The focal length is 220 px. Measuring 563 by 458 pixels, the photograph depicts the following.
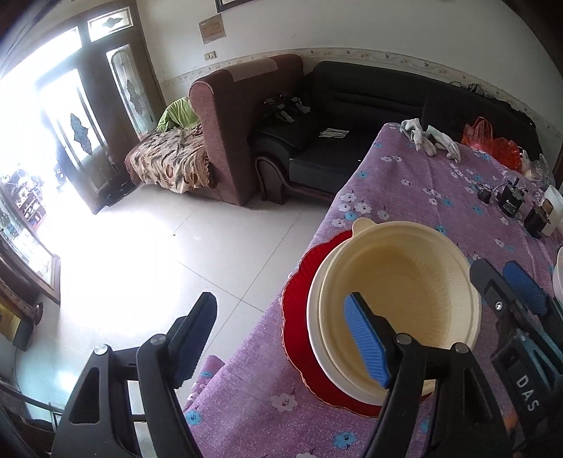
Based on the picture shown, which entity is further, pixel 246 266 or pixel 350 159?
pixel 246 266

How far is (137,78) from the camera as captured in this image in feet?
5.727

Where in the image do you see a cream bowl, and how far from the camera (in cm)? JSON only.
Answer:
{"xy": [400, 282], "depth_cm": 17.5}

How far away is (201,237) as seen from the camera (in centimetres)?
140.6

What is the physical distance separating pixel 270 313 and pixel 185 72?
2.840m

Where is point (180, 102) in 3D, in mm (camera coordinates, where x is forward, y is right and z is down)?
(1790, -1069, -1434)

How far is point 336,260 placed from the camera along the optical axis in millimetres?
164

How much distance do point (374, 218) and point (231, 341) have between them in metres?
0.921

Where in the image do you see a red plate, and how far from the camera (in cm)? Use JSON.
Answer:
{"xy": [299, 302], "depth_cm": 20.4}

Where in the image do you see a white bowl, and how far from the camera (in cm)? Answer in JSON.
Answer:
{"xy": [315, 317], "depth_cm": 14.7}

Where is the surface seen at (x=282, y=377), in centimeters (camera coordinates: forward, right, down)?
(19.3, 0.2, 14.6)

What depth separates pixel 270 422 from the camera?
0.159 metres

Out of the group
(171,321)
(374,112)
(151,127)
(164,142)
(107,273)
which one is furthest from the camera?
(151,127)

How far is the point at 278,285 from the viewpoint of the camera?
1.120 metres

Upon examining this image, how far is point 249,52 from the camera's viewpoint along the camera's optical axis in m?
1.440

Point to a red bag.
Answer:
[492, 141]

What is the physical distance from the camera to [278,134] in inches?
44.19

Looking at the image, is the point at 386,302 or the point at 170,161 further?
the point at 170,161

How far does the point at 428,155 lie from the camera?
1.420 ft

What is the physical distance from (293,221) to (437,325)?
125.3 cm

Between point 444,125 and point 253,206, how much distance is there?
1.435 m

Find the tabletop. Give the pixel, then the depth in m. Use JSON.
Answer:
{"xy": [414, 183], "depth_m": 0.366}
